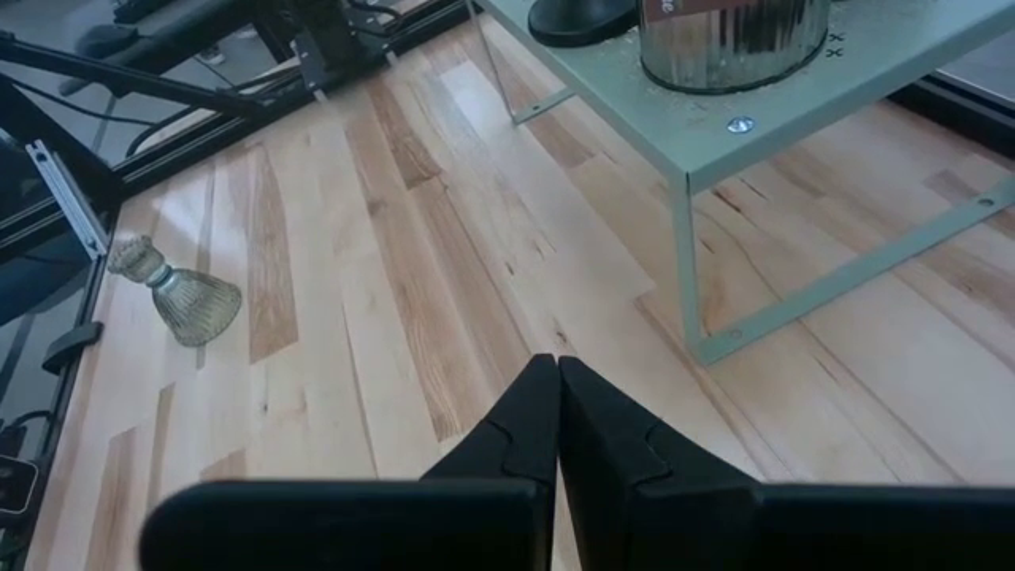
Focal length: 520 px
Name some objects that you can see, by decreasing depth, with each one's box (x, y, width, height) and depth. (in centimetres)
black round object: [75, 24, 65, 35]; 85.3 cm
green metal stand: [672, 178, 343, 187]; 30.6 cm

